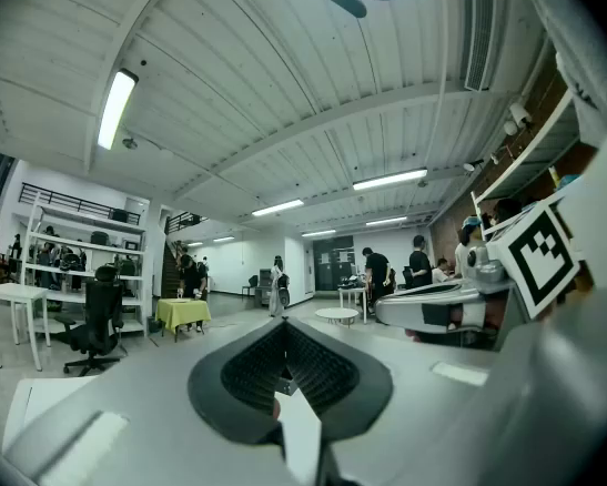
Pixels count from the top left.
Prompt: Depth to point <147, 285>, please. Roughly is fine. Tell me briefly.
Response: Along the camera's viewing axis, point <147, 285> is 221 cm out.

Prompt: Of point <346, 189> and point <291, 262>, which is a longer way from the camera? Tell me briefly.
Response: Of point <346, 189> and point <291, 262>, the more remote from the camera is point <291, 262>.

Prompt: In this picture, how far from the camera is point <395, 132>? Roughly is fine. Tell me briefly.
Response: Point <395, 132> appears at a camera distance of 196 cm.

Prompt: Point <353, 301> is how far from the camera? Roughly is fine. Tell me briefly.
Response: Relative to the camera, point <353, 301> sits at a depth of 562 cm.

